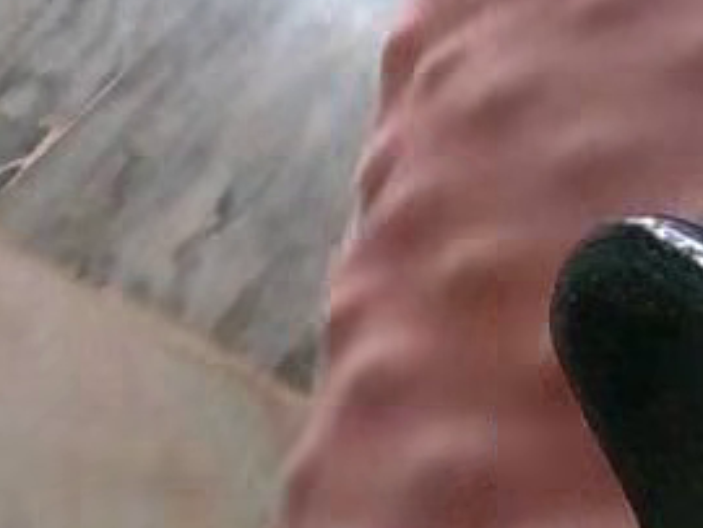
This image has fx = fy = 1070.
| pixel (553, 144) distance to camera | 14.5 centimeters. |
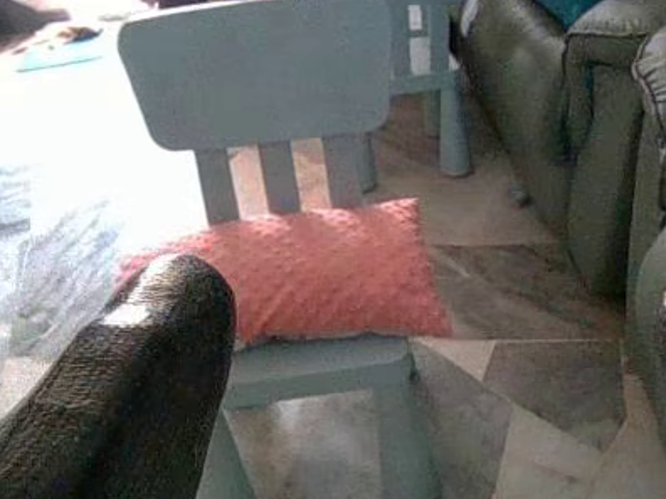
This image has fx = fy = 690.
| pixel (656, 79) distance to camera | 77.0 centimeters. |
